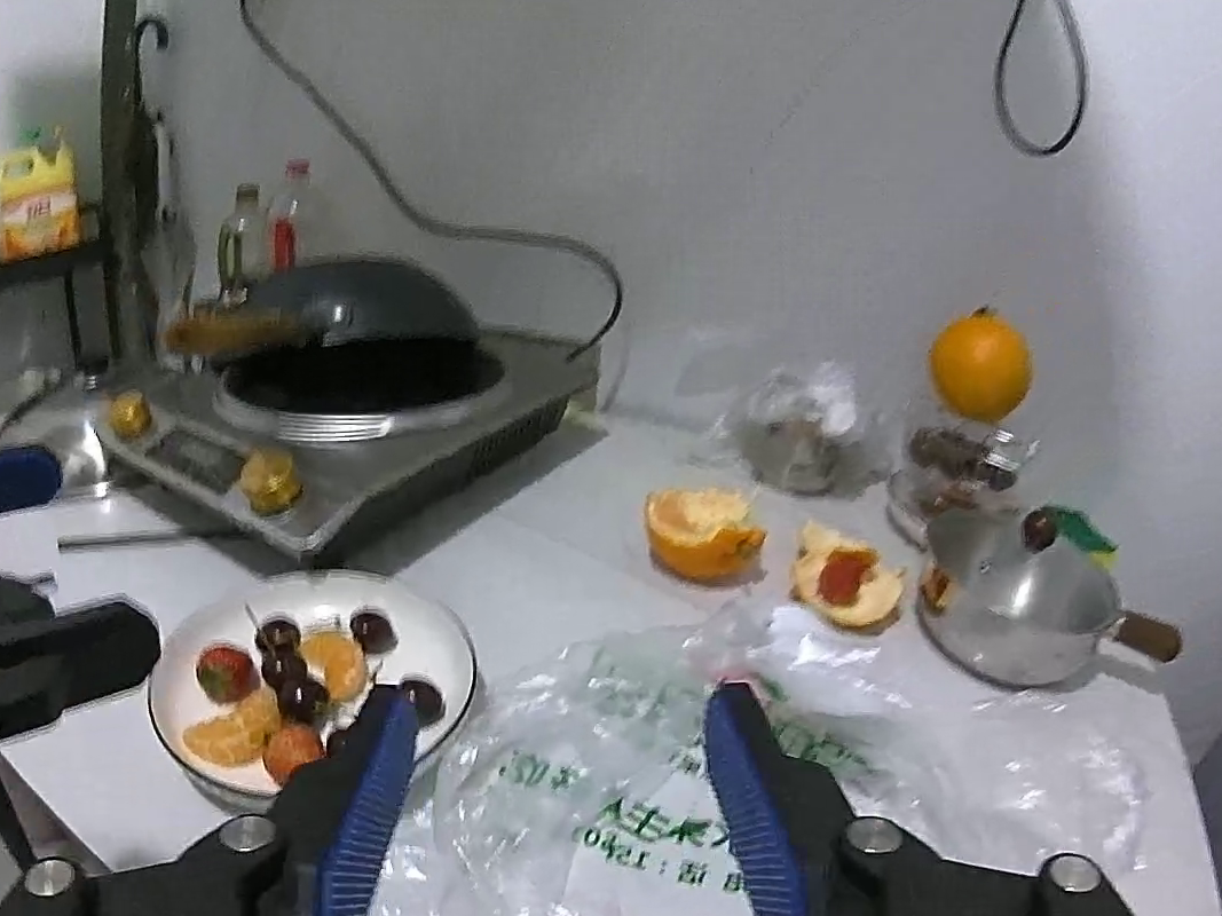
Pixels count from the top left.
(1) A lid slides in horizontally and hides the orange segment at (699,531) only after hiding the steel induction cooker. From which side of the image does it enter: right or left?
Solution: Left.
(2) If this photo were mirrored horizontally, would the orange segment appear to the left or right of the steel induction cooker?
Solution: Left.
